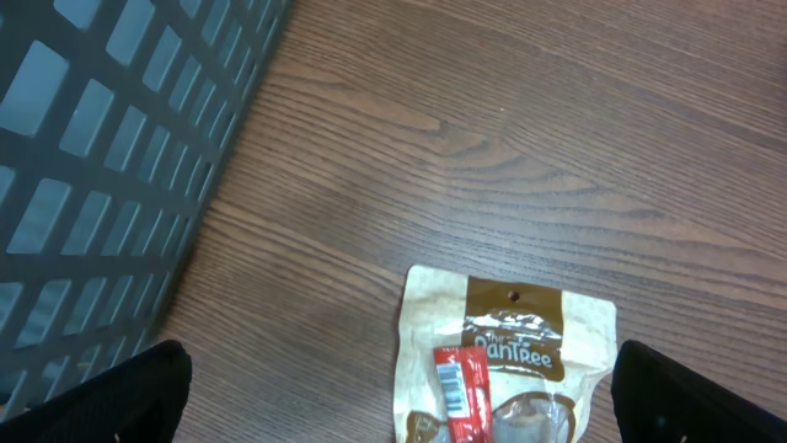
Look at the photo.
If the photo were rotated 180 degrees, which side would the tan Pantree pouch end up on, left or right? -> left
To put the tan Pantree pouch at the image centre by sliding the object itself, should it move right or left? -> left
